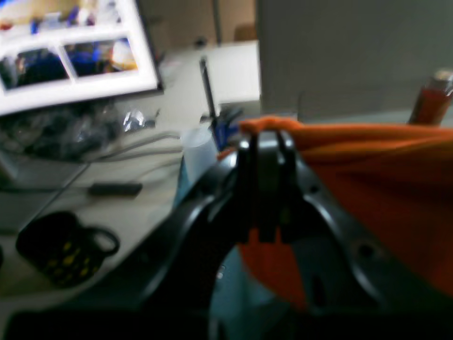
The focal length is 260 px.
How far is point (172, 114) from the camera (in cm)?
80.9
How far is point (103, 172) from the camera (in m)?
0.63
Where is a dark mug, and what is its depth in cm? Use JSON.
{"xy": [64, 247], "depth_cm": 36.7}
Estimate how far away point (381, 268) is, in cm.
5.8
